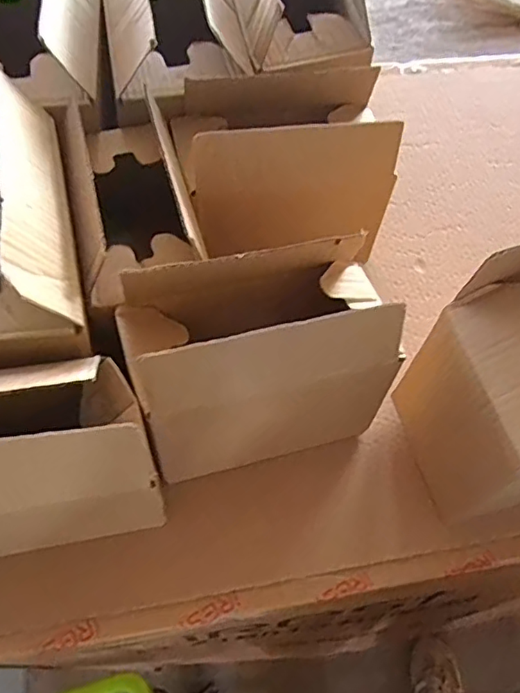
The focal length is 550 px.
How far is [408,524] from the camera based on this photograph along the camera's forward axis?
483mm

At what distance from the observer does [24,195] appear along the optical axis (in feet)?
1.28

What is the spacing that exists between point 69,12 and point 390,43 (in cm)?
213.5

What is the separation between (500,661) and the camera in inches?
44.50

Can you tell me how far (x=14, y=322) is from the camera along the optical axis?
0.38 metres

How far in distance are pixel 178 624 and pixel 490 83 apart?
2.746 ft

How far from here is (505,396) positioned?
1.198 ft

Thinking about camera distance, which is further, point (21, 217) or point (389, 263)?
point (389, 263)

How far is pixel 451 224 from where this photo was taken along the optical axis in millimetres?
677

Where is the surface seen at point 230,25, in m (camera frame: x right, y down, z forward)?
(-0.030, -0.329, 0.566)

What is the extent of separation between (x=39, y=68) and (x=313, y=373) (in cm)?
37.7

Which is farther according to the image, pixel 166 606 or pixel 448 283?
pixel 448 283

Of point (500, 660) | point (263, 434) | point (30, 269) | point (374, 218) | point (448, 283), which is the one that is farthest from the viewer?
point (500, 660)

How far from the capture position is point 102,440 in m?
0.33

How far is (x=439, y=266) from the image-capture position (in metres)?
0.64

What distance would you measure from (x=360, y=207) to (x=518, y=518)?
1.069ft

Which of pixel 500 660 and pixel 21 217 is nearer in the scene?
pixel 21 217

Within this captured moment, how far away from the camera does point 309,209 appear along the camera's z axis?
21.52 inches

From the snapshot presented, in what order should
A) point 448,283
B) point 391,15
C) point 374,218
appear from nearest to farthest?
point 374,218
point 448,283
point 391,15

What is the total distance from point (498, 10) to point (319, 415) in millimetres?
2556

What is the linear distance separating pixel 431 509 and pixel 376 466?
5.9 centimetres

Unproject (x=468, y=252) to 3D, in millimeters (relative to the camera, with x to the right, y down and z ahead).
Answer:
(248, -112, 656)

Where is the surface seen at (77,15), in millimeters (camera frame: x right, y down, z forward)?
(-174, -315, 525)
